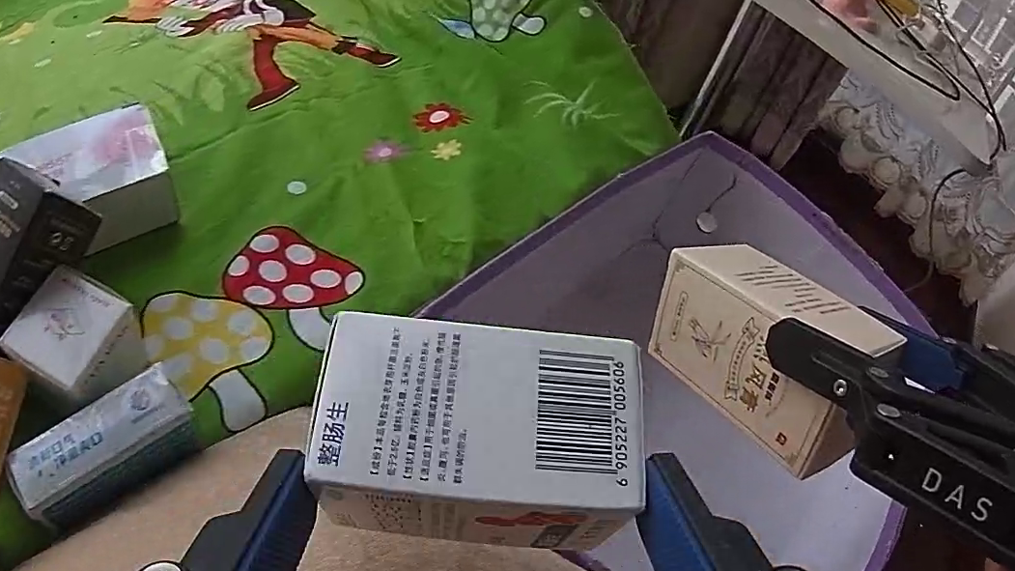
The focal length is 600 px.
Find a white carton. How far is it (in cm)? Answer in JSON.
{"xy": [443, 430], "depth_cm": 11.3}
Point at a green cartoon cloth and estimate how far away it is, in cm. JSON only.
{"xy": [288, 7], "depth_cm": 41.7}
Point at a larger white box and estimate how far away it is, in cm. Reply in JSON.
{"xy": [105, 159], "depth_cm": 23.4}
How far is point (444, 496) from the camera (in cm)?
10.6
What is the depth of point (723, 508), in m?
0.34
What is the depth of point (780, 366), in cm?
17.9
